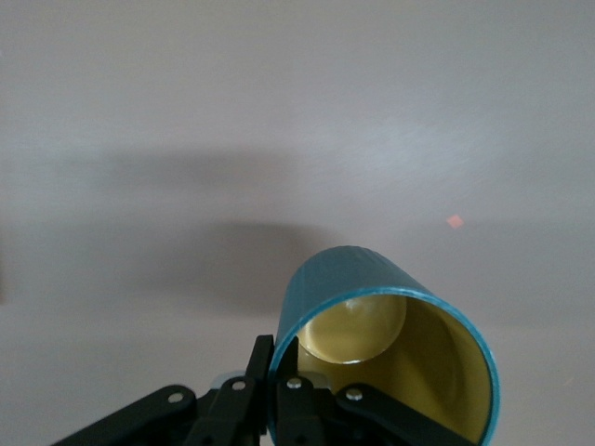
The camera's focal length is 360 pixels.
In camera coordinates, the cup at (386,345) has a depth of 20.5 centimetres.
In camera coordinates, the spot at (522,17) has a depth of 27.8 centimetres.
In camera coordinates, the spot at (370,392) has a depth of 10.9 centimetres.
